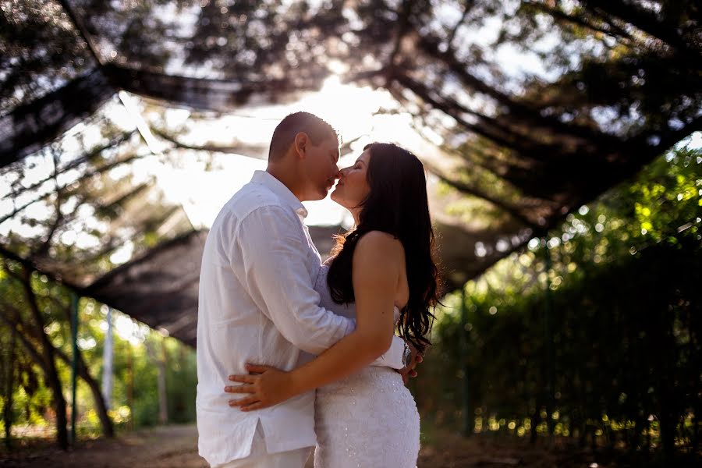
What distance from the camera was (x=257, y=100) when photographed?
544 centimetres

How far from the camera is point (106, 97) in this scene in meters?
5.10

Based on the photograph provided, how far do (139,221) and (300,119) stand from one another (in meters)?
5.32

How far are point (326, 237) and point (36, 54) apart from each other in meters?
4.29

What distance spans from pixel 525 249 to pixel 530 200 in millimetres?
1511

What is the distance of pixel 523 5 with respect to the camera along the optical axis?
421 cm

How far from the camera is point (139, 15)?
429cm

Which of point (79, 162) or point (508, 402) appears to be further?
point (508, 402)

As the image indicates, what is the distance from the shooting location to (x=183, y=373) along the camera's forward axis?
78.3 feet

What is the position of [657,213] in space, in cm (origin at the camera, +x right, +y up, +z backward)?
(192, 13, -449)

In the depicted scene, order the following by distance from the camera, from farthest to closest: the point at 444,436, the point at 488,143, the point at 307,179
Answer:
the point at 444,436 > the point at 488,143 > the point at 307,179

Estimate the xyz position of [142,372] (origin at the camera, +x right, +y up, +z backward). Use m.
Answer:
(-7.61, -5.05, -26.19)

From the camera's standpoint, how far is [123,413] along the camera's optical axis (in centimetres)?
2172

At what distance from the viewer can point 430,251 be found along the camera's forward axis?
238 cm

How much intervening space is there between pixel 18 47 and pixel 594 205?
9.17m

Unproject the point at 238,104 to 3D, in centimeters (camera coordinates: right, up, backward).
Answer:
(-85, 98, -545)

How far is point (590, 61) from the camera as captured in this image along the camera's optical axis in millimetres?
4223

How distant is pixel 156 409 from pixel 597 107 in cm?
2189

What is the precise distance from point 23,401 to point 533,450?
5.41 m

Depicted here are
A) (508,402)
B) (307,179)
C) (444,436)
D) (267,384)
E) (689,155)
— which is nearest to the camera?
(267,384)

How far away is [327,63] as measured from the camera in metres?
5.24

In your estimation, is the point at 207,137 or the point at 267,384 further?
the point at 207,137

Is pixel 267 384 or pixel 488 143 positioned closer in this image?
pixel 267 384
